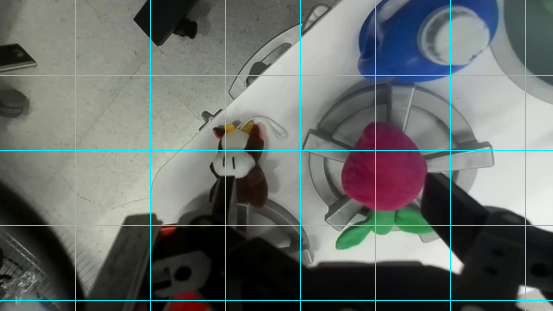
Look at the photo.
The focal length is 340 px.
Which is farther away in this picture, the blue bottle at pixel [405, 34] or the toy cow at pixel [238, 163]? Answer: toy cow
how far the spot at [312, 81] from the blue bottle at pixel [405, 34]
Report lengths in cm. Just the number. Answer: 12.3
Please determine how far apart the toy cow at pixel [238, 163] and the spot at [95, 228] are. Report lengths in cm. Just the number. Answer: 97.5
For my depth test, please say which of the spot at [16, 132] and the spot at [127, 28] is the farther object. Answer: spot at [16, 132]
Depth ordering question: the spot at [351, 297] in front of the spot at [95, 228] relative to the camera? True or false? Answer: True.
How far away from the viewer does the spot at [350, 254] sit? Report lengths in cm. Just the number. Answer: 34.8
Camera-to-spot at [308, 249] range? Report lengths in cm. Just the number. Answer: 32.4
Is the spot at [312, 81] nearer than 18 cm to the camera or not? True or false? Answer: False.
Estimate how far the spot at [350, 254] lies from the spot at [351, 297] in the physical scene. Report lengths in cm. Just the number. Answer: 28.8
